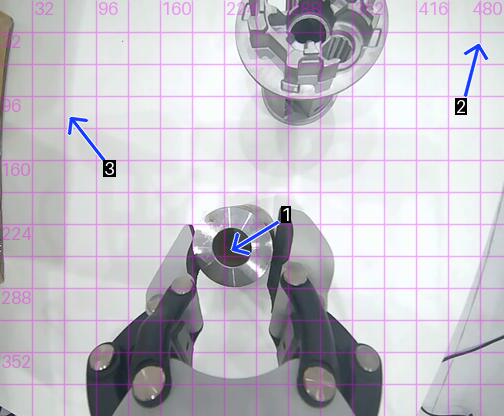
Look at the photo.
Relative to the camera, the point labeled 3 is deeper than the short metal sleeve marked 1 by 0.054 m.
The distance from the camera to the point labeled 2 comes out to 0.125 m.
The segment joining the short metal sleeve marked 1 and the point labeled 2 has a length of 0.186 m.
